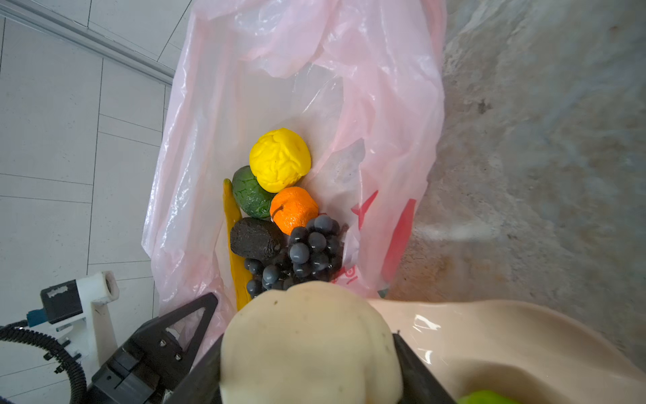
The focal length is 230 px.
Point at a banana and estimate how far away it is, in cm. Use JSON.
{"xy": [231, 220], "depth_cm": 32.4}
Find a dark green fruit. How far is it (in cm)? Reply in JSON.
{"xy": [250, 192], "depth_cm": 28.9}
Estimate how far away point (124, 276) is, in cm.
53.9
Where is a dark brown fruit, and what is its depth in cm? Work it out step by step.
Pixel: (256, 239)
Edge pixels: (251, 258), (264, 220)
Size in pixels = sqrt((264 - 251)^2 + (258 - 220)^2) = 40 px
Real size ≈ 4.9 cm
Distance from the camera = focal length * real size / size in pixels = 230 * 4.9 / 40 = 28.2 cm
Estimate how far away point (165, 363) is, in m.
0.23
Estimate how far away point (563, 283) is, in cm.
13.9
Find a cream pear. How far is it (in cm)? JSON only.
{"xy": [307, 325], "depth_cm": 7.4}
